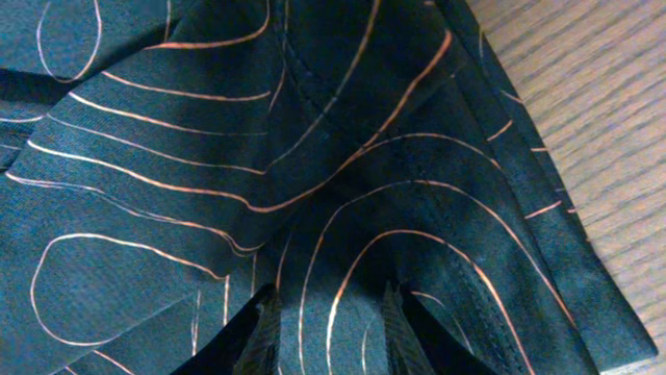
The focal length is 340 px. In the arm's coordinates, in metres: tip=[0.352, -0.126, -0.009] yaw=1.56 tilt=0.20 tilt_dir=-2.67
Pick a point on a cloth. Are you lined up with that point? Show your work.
Cloth: pixel (208, 156)
Going straight down, the gripper lands at: (329, 309)
Error right in the picture ~ -0.031 m
Error up in the picture ~ 0.043 m
Picture right, in the arm's axes = (cos(yaw), sin(yaw)) = (cos(1.56), sin(1.56)) = (0.011, 1.000)
Picture up, in the arm's axes = (-sin(yaw), cos(yaw)) = (-1.000, 0.011)
Move = error right * picture right + error up * picture up = -0.031 * (0.011, 1.000) + 0.043 * (-1.000, 0.011) = (-0.043, -0.031) m
Target = tip + move = (0.352, -0.126) + (-0.043, -0.031) = (0.309, -0.157) m
Length of the move = sqrt((-0.043)**2 + (-0.031)**2) = 0.053 m
Lined up (within 0.02 m)? 0.053 >= 0.02, so no
